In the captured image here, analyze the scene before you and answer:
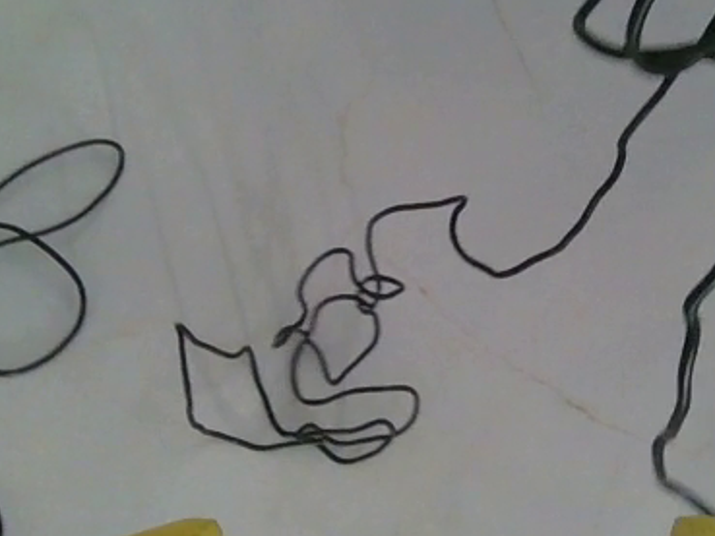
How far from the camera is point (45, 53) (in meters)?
0.28

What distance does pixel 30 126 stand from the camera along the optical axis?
0.26m

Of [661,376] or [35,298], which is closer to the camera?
[35,298]

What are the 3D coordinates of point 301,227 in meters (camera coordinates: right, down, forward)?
(-0.020, -0.015, 0.280)

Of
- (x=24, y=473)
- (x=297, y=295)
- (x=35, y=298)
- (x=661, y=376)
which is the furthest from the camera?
(x=661, y=376)

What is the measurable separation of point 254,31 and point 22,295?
0.14m

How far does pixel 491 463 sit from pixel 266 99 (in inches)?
6.31

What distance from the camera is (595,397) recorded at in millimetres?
292

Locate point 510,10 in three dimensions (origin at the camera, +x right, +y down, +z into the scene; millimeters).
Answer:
(75, -126, 366)

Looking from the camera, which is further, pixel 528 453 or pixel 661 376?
pixel 661 376

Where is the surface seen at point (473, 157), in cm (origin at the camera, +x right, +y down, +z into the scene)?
(5.0, -4.7, 32.1)

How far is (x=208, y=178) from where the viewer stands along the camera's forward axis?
0.907ft

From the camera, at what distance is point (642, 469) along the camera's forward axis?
0.937 feet

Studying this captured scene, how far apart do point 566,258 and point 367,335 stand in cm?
9.9

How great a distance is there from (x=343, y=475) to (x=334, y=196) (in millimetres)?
103

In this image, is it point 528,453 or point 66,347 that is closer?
point 66,347

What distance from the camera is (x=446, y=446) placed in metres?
0.26

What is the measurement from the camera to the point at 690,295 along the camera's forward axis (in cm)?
32.5

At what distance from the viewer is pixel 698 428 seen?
302 millimetres

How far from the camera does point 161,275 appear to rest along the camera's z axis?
0.26m

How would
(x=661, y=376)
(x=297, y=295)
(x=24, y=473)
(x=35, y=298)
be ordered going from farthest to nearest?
(x=661, y=376), (x=297, y=295), (x=35, y=298), (x=24, y=473)

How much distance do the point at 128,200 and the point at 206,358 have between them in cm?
6.0

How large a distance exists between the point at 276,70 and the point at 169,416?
0.466 ft
